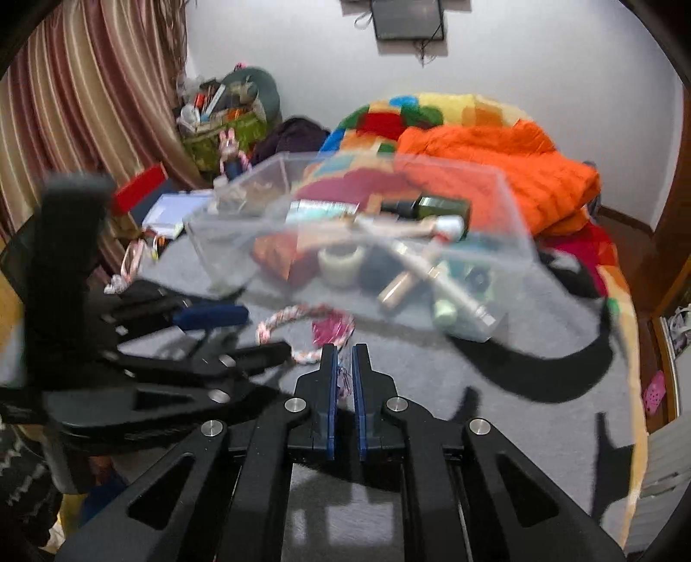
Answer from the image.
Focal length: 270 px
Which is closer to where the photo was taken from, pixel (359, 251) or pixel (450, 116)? pixel (359, 251)
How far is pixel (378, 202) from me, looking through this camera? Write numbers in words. two hundred ninety-one millimetres
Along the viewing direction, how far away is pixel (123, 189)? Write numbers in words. seven hundred sixty-one millimetres
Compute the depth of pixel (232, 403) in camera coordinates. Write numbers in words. ninety-nine millimetres
